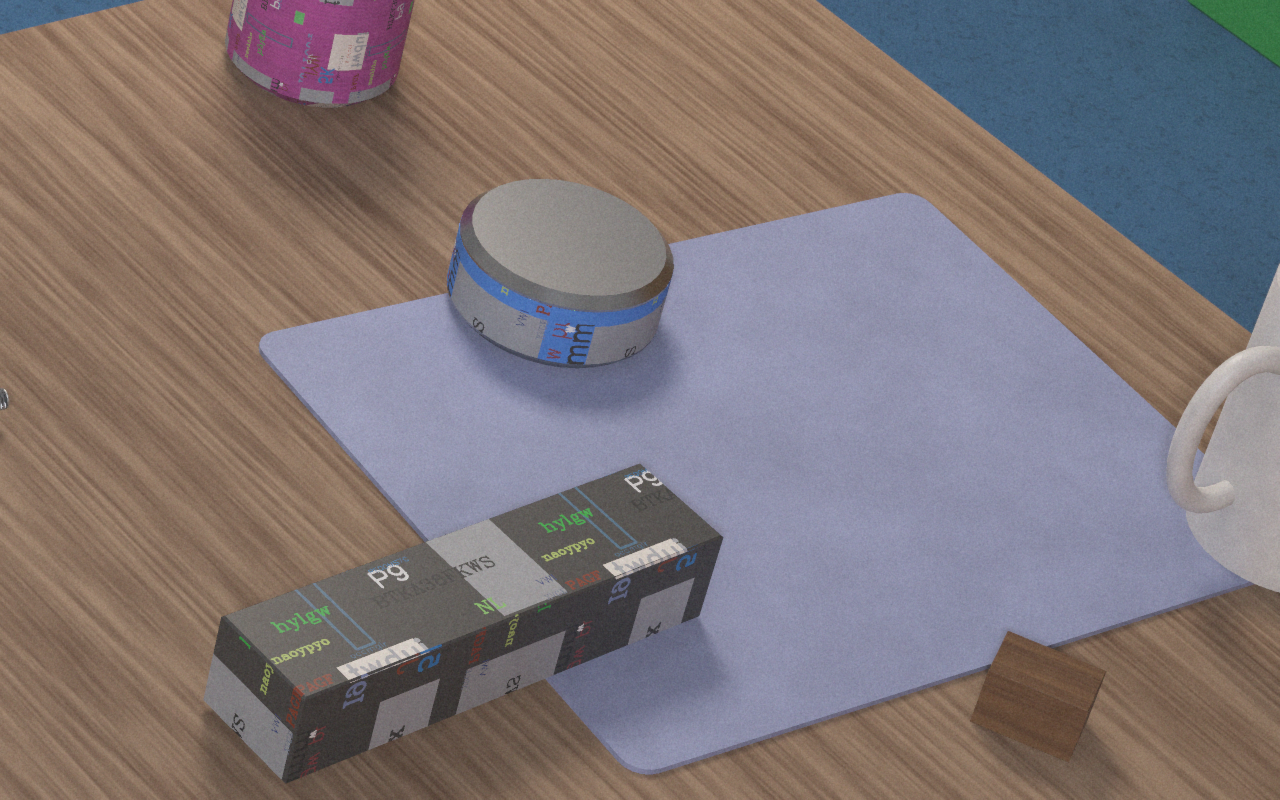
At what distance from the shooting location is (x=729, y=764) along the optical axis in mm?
1373

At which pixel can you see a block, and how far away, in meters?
(1038, 696), 1.405 meters

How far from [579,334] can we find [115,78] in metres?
0.244

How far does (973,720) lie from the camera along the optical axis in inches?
55.93

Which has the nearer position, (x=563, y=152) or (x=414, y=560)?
(x=414, y=560)

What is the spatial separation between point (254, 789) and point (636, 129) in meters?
0.467

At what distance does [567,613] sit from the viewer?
4.486 feet

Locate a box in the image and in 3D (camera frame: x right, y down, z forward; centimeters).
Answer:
(458, 621), at (-6.1, 7.4, 133.7)

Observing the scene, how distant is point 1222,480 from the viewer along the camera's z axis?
152.0 centimetres

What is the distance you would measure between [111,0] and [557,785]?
1.582m

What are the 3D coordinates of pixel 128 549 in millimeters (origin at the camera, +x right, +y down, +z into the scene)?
(-179, 52, 1392)

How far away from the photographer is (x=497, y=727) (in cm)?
136.1

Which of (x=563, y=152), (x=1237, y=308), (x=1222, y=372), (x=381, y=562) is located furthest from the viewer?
(x=1237, y=308)

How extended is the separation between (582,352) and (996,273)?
0.218 meters

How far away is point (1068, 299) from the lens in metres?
1.658

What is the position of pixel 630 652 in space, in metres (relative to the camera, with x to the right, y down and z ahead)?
(-0.003, 0.089, 1.406)

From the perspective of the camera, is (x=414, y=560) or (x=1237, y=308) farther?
(x=1237, y=308)

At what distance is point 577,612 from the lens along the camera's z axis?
1.371 m

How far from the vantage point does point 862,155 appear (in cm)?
171.2
